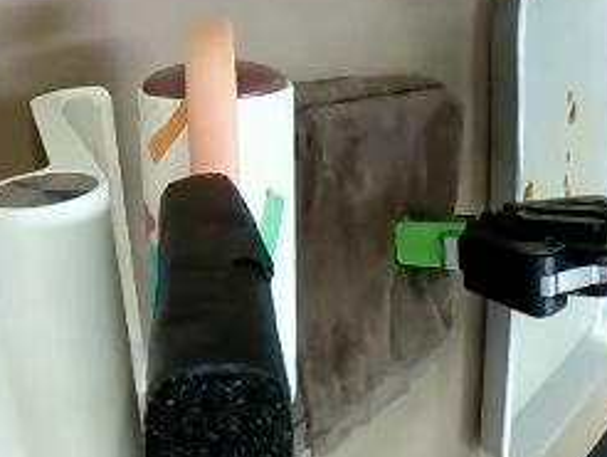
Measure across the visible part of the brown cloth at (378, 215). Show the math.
Physical span ≈ 16.4 cm
Edges: (377, 411), (380, 78)
Span in pixels = sqrt((380 - 377)^2 + (411 - 78)^2) = 333 px
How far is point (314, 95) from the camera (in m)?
0.356
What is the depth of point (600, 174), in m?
0.685
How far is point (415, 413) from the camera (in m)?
0.505
